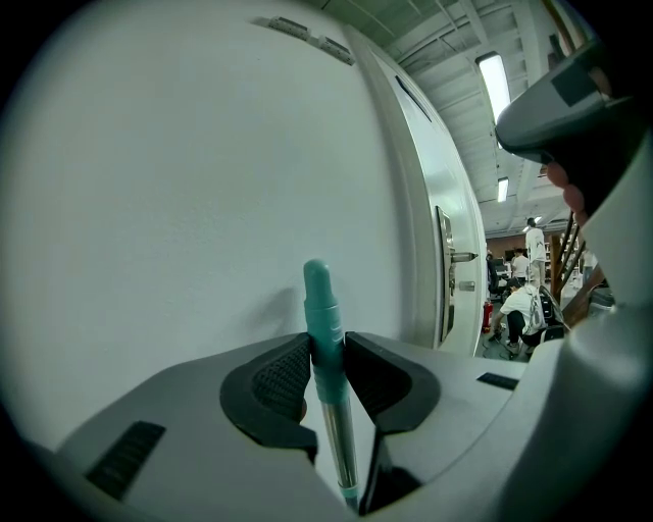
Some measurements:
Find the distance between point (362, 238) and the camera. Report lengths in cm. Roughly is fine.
15 centimetres
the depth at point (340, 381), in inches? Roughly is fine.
4 inches
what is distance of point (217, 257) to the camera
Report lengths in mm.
83 millimetres
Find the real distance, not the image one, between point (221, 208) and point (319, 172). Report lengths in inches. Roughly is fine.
3 inches
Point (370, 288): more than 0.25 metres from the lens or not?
No
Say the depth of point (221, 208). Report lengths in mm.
85 millimetres
